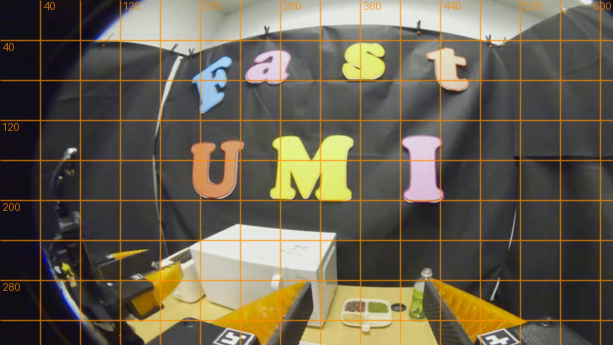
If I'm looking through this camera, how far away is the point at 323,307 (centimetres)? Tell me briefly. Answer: Close to 52.5cm.
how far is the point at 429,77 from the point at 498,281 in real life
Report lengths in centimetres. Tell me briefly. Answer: About 114.3cm, straight-line.
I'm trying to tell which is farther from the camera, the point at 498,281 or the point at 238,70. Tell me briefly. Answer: The more distant is the point at 238,70.
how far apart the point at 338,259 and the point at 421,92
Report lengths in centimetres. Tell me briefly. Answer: Looks like 88.1cm.
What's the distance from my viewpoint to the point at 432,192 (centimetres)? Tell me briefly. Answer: Close to 76.2cm.
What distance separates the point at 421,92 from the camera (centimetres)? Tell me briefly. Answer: That's 78.2cm.
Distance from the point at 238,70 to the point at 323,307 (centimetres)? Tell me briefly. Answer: The distance is about 121.6cm.
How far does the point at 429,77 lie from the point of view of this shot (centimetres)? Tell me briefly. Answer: 77.1cm or so.
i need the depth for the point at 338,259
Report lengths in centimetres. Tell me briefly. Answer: It's 87.1cm away.
